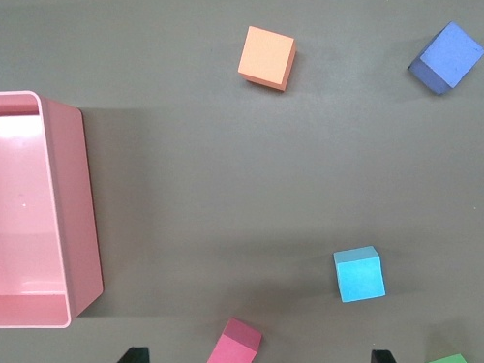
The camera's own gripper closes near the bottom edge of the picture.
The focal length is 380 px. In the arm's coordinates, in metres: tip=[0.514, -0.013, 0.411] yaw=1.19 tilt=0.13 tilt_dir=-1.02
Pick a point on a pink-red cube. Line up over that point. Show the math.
Pink-red cube: at (234, 352)
Spot straight below the gripper: (300, 203)
Gap right in the image ≈ -0.099 m
Gap up in the image ≈ -0.215 m
Image right, in the arm's axes = (cos(yaw), sin(yaw)) = (cos(1.19), sin(1.19)) = (0.372, 0.928)
Image up, in the arm's axes = (-sin(yaw), cos(yaw)) = (-0.928, 0.372)
Move = gap right × image right + gap up × image up = -0.099 × (0.372, 0.928) + (-0.215) × (-0.928, 0.372) = (0.163, -0.172) m
Target = tip + move = (0.514, -0.013) + (0.163, -0.172) = (0.677, -0.185) m
Length of the move = √(0.163² + (-0.172)²) = 0.237 m
Lined up already (within 0.02 m)? 0.237 ≥ 0.02, so no
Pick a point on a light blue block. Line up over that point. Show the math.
Light blue block: at (358, 265)
Spot straight below the gripper: (300, 203)
Gap right in the image ≈ 0.083 m
Gap up in the image ≈ -0.080 m
Image right, in the arm's axes = (cos(yaw), sin(yaw)) = (cos(1.19), sin(1.19)) = (0.372, 0.928)
Image up, in the arm's axes = (-sin(yaw), cos(yaw)) = (-0.928, 0.372)
Move = gap right × image right + gap up × image up = 0.083 × (0.372, 0.928) + (-0.080) × (-0.928, 0.372) = (0.105, 0.047) m
Target = tip + move = (0.514, -0.013) + (0.105, 0.047) = (0.619, 0.034) m
Length of the move = √(0.105² + 0.047²) = 0.115 m
Lined up already (within 0.02 m)? 0.115 ≥ 0.02, so no
